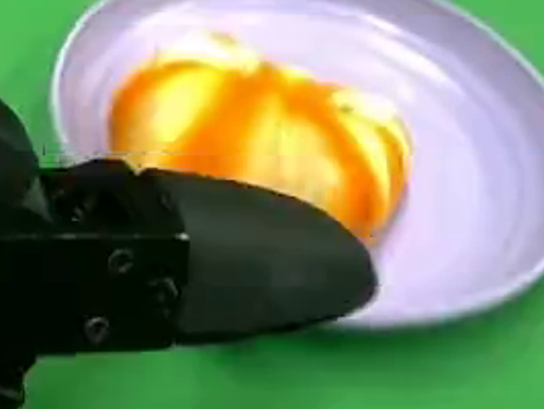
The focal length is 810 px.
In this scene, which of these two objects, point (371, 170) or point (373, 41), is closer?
point (371, 170)

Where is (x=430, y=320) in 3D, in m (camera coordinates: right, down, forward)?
(0.046, 0.034, 0.253)

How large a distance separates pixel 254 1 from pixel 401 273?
0.516ft

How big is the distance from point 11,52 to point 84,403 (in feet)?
0.564

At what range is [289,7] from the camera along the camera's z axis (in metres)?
0.379

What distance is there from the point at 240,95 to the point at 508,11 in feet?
0.732

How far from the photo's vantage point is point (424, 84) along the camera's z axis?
35.9 cm

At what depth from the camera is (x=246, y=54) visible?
288 mm

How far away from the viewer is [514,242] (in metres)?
0.297

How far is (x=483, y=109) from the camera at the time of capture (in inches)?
13.68

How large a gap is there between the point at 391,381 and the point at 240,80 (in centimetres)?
10.7

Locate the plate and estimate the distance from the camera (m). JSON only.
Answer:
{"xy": [481, 158], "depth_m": 0.332}

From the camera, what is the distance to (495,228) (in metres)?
0.305

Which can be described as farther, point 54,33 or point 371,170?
point 54,33

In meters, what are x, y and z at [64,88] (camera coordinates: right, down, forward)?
(-0.077, -0.043, 0.291)

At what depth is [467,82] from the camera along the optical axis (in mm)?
356

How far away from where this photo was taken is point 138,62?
1.097 feet
